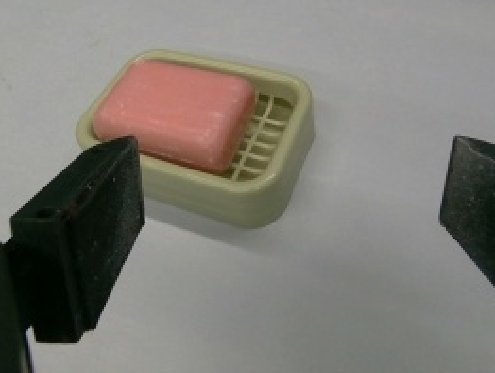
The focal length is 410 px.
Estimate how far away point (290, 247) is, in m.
0.208
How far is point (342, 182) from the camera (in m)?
0.228
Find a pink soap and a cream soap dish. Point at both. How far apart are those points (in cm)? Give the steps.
Pink soap: at (176, 105), depth ≈ 21.4 cm
Cream soap dish: at (240, 195), depth ≈ 19.5 cm
Offset across the image ≈ 5.6 cm
Depth offset = 21.4 - 19.5 = 1.9 cm
Straight-line distance = sqrt(offset across the image^2 + depth offset^2) = sqrt(5.6^2 + 1.9^2) = 5.9 cm
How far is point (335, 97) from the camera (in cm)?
26.7
